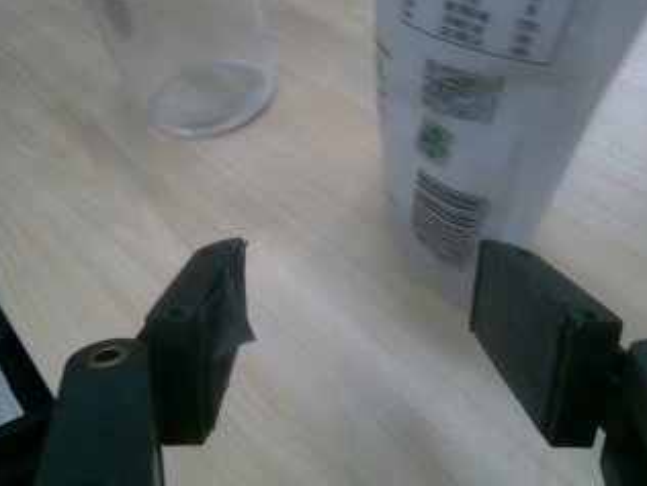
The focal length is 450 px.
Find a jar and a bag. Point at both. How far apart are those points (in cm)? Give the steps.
Jar: at (191, 56), depth ≈ 19.9 cm
Bag: at (490, 117), depth ≈ 11.7 cm
Offset in the image plane ≈ 11.4 cm
Depth offset = 19.9 − 11.7 = 8.2 cm
Distance = √(offset in the image plane² + depth offset²) = √(11.4² + 8.2²) = 14.0 cm
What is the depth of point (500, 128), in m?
0.118
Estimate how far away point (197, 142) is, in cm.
23.2
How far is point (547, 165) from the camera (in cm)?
12.2
